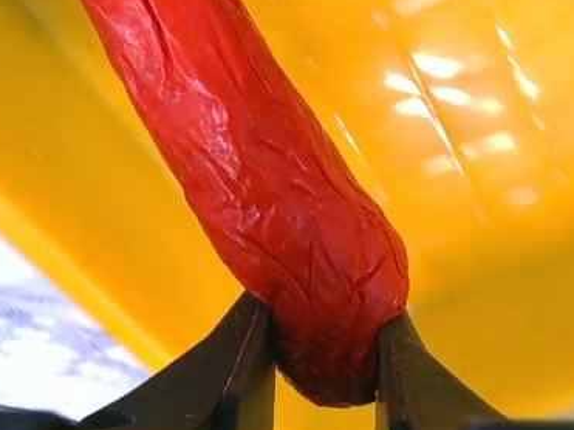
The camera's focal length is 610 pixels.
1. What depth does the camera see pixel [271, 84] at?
~11.7 cm.
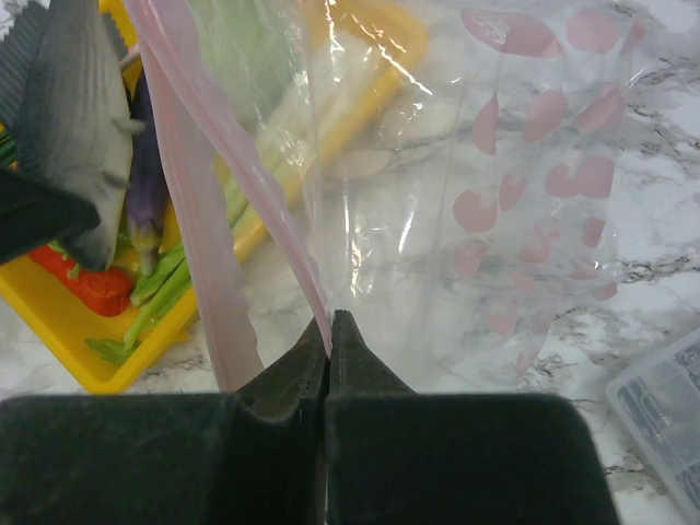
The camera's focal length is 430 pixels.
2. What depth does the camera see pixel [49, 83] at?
~24.6 cm.
